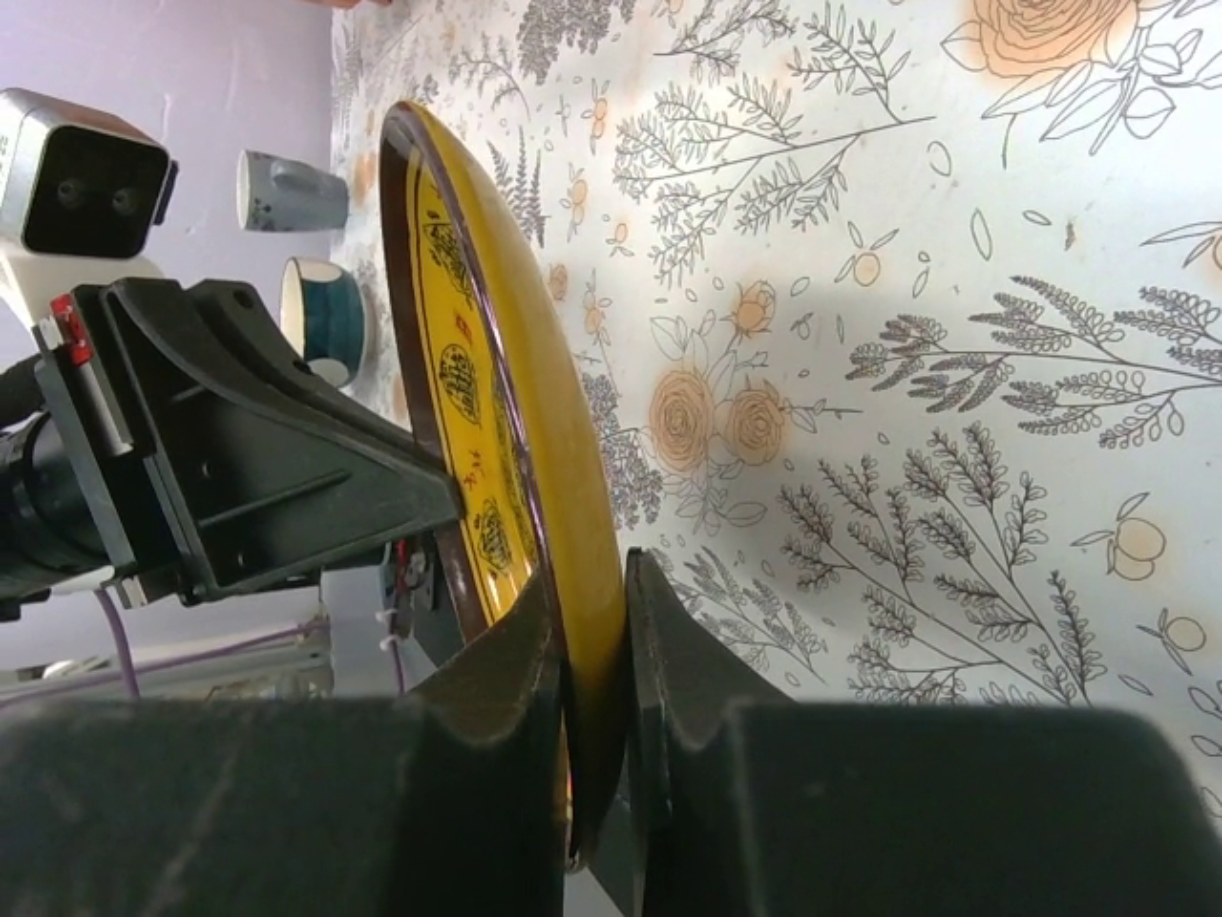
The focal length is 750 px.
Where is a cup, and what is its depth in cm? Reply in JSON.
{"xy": [287, 195], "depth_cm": 66.2}
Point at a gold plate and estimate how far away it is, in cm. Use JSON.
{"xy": [516, 354], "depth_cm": 9.9}
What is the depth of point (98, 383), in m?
0.22
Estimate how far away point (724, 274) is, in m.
0.26
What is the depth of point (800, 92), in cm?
23.0
